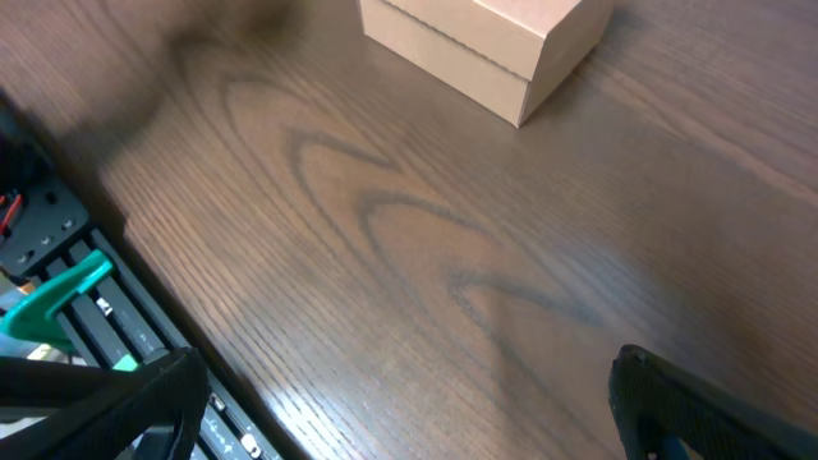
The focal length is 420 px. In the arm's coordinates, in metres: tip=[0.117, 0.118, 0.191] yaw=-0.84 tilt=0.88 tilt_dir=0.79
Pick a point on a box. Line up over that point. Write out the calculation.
Box: pixel (501, 46)
Spot straight below the gripper: (428, 410)
Offset right in the image ≈ 0.060 m
Offset up in the image ≈ 0.239 m
Image right, in the arm's axes = (cos(yaw), sin(yaw)) = (cos(-0.84), sin(-0.84)) = (0.667, -0.745)
Image up, in the arm's axes = (-sin(yaw), cos(yaw)) = (0.745, 0.667)
Move = offset right · image right + offset up · image up = 0.060 · (0.667, -0.745) + 0.239 · (0.745, 0.667) = (0.218, 0.115) m
New position = tip + move = (0.117, 0.118) + (0.218, 0.115) = (0.335, 0.233) m
Length of the move = √(0.218² + 0.115²) = 0.246 m
Lined up before the move (within 0.02 m)? 0.246 ≥ 0.02, so no
